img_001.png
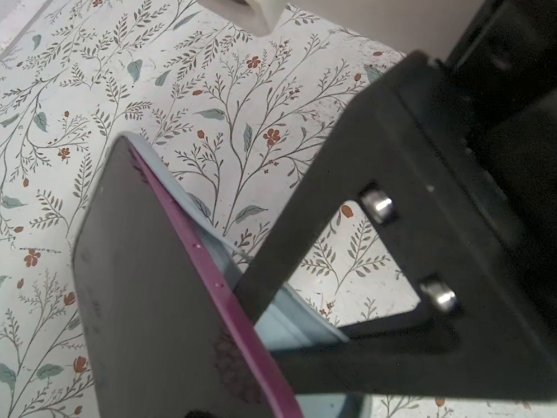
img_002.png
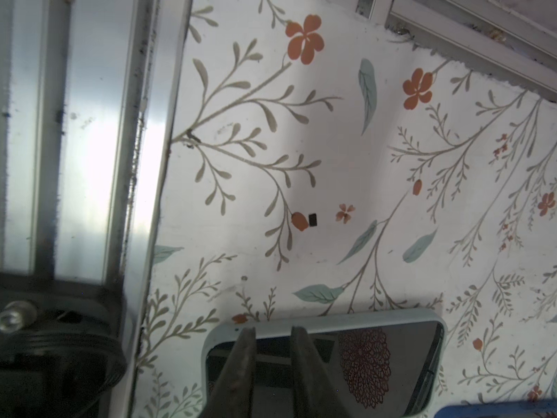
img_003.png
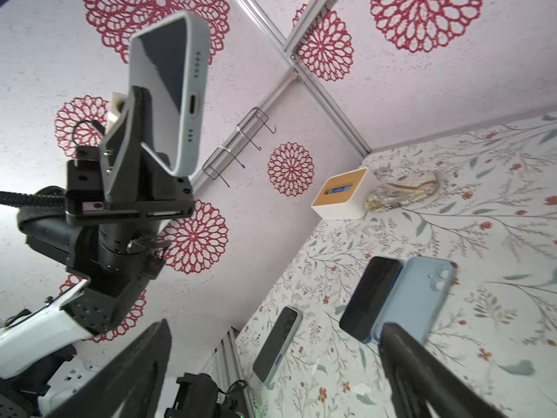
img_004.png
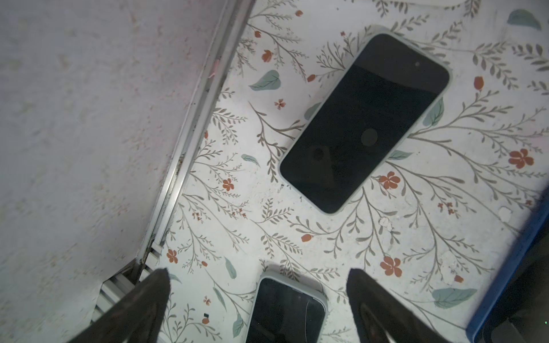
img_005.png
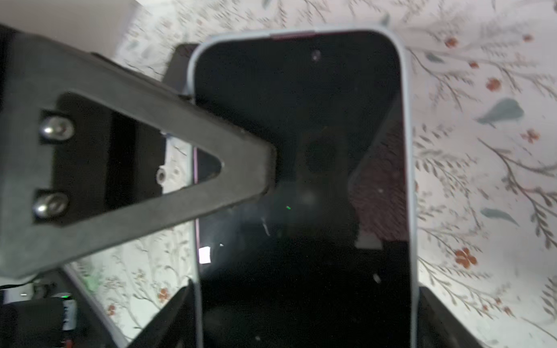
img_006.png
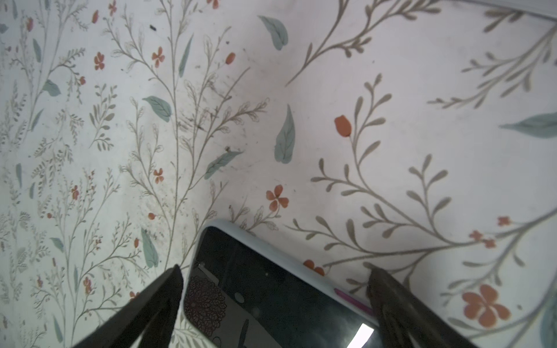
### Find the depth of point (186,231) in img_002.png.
11.4 centimeters

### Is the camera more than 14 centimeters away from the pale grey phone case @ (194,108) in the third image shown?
no

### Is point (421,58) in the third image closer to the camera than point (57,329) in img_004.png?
no

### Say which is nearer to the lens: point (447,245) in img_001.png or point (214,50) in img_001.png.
point (447,245) in img_001.png

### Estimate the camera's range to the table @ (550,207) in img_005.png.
17.6 centimeters

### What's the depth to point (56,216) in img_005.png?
9.1 centimeters

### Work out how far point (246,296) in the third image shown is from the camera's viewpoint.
76.4 centimeters

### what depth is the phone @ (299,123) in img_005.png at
8.9 centimeters

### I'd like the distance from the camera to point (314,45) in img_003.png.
67.4 centimeters

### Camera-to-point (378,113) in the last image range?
9.7 centimeters

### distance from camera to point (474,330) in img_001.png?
7.9 centimeters

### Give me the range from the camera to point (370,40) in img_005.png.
8.4 centimeters

